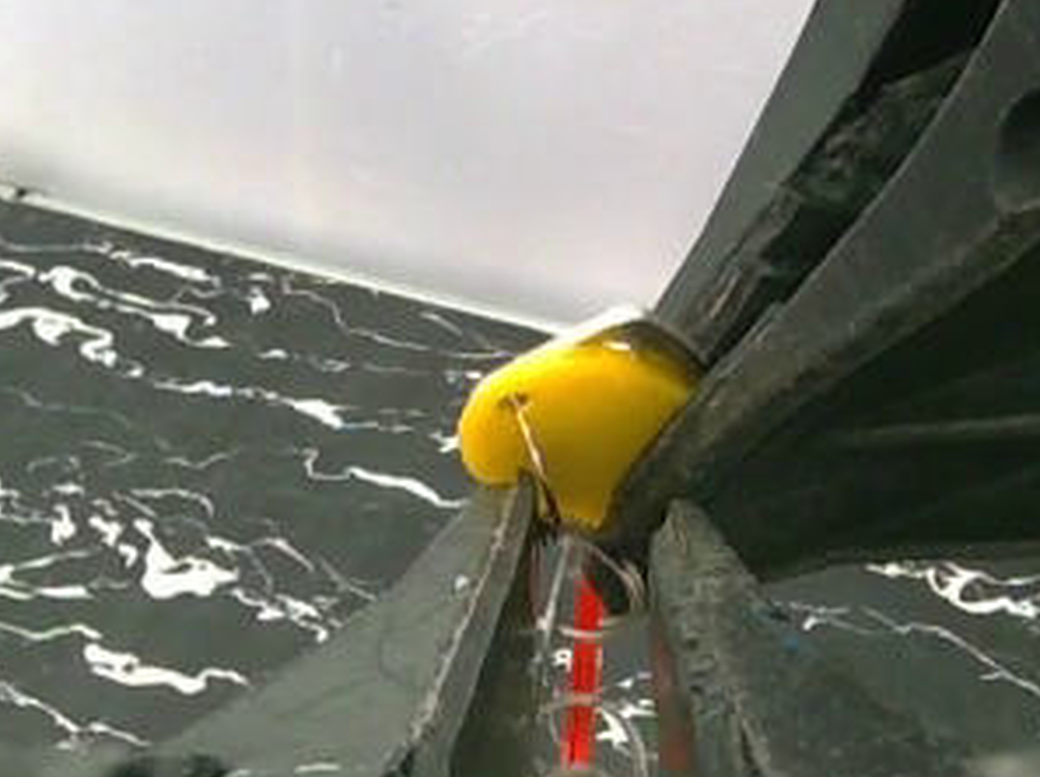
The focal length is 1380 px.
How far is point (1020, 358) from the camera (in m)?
0.137
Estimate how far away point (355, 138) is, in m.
0.784
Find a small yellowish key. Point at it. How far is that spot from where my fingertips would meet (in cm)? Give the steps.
Where the fingertips would meet: pixel (588, 534), depth ≈ 14.9 cm
Small yellowish key: pixel (572, 411), depth ≈ 14.2 cm
Ahead = object depth − fingertip depth = 14.2 − 14.9 = -0.7 cm
Right of the fingertips ≈ -0.2 cm
Down from the fingertips ≈ -1.4 cm
Straight-line distance = √(ahead² + right² + down²) = √((-0.7)² + (-0.2)² + (-1.4)²) = 1.6 cm
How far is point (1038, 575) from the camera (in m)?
0.651
